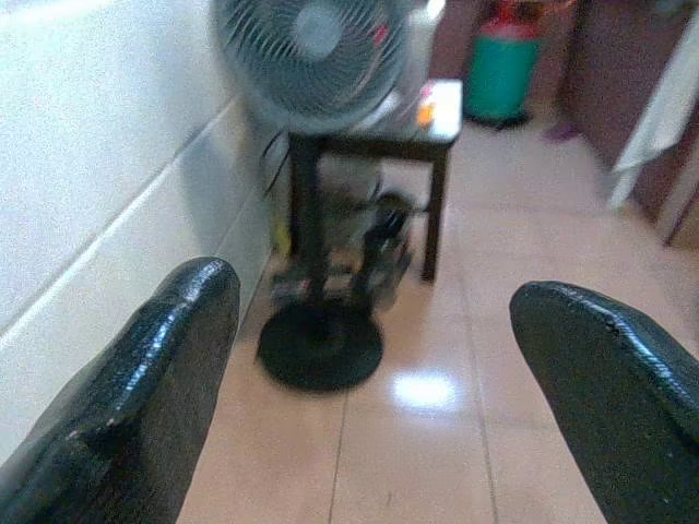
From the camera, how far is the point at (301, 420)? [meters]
0.870 meters
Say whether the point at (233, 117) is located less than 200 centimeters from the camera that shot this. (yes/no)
Yes
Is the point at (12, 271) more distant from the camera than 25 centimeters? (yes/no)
Yes
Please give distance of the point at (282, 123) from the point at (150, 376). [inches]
22.0 inches
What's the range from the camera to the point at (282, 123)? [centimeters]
58.0 centimeters
